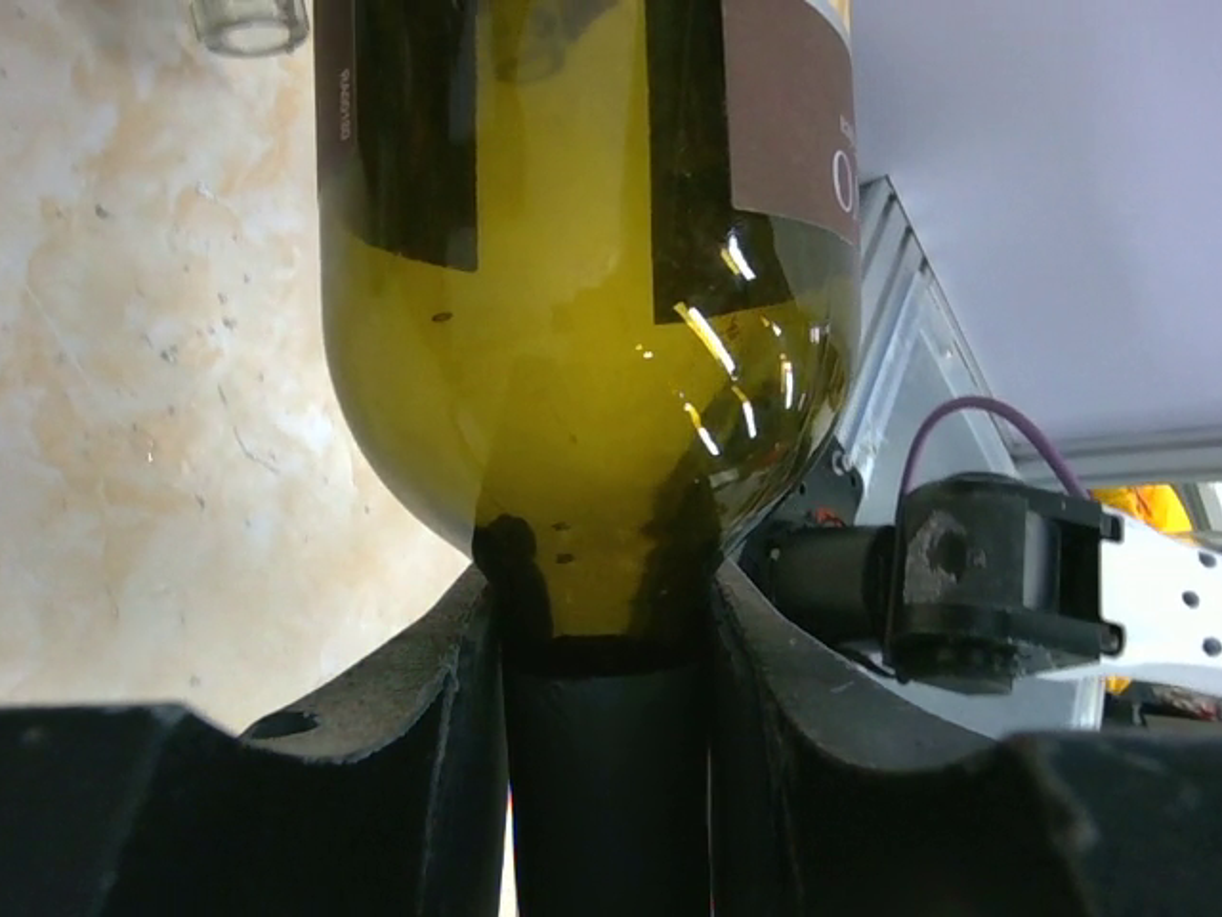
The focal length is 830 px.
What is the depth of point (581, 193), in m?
0.09
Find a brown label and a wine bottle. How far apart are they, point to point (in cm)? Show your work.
Brown label: pixel (787, 58), depth ≈ 9.2 cm
Wine bottle: pixel (590, 230), depth ≈ 8.6 cm
Offset in the image plane ≈ 3.0 cm
Depth offset = 9.2 - 8.6 = 0.6 cm
Straight-line distance = √(offset in the image plane² + depth offset²) = √(3.0² + 0.6²) = 3.1 cm
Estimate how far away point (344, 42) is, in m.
0.09
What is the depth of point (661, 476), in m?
0.10
